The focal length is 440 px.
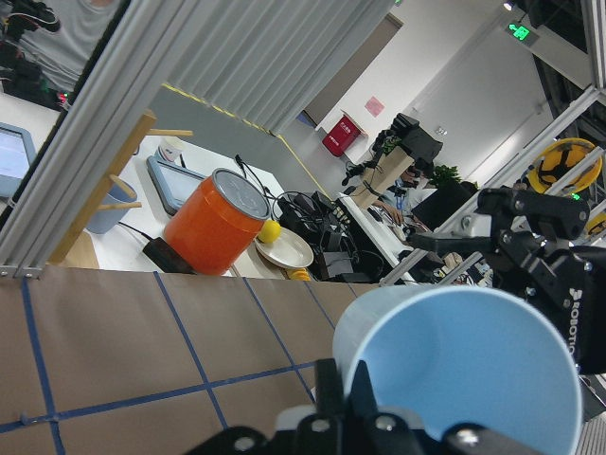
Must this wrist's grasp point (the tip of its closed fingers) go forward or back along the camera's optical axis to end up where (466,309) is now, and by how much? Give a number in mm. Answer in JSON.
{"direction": "forward", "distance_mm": 34}

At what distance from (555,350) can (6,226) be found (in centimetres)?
62.0

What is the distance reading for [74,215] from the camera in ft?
1.901

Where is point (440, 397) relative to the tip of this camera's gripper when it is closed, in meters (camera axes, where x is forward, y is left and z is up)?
(0.052, -0.053, -0.024)

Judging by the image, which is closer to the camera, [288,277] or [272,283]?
[272,283]

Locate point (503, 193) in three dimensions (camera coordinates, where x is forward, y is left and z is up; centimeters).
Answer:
(26.2, -11.7, 2.0)

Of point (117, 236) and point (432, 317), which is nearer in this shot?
point (432, 317)

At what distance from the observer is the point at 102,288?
27.50 inches

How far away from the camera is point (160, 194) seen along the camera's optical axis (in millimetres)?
1110

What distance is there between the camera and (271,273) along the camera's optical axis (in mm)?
1173

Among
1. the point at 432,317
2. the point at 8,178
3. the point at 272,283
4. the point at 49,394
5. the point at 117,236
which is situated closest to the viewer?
the point at 432,317

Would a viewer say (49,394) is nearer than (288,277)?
Yes

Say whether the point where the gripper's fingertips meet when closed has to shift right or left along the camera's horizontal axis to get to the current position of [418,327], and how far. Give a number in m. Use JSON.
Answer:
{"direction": "right", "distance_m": 0.044}

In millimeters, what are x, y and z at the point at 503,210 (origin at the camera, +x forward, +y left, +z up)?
(260, -116, 9)

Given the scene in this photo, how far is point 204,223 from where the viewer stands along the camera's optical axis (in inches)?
37.41

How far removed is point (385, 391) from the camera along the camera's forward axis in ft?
0.737

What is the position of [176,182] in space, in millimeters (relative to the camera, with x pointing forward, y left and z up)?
(1182, 352, 119)

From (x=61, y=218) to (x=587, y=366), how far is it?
0.594m

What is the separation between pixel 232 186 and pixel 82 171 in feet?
1.530

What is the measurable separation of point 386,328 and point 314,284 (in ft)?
3.260

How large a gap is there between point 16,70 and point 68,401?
86.3 cm

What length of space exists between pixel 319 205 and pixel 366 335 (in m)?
1.430

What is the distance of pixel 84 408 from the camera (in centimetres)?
54.5

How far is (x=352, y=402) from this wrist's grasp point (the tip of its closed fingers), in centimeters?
3.3

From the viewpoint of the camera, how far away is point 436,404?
0.697 ft

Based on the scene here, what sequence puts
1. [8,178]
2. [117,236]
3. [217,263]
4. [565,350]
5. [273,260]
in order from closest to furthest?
1. [565,350]
2. [8,178]
3. [117,236]
4. [217,263]
5. [273,260]

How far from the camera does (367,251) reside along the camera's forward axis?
162.7cm
